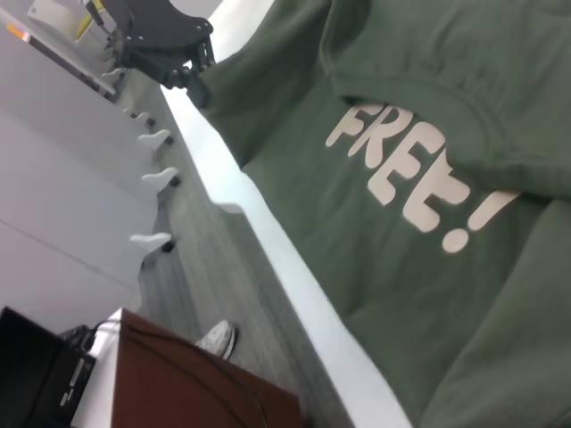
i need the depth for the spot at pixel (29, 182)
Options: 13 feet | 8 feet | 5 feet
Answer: 5 feet
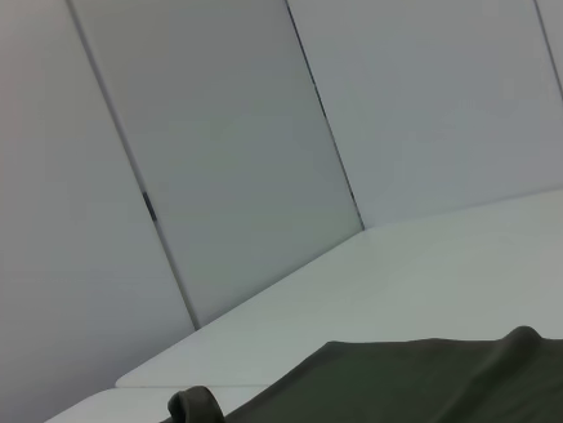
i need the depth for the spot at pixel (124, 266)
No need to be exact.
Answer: 4 feet
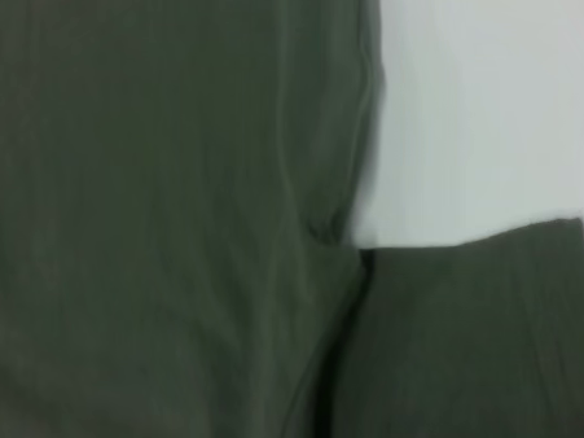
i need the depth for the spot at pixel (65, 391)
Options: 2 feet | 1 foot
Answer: 1 foot
